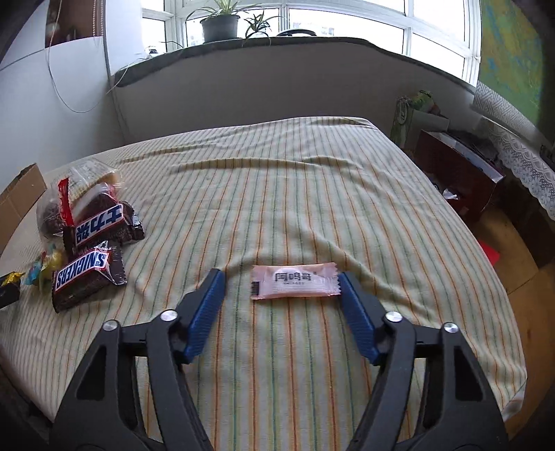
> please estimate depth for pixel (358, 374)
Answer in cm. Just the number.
7.6
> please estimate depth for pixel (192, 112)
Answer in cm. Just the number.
64.1
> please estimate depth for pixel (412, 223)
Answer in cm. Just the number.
14.2
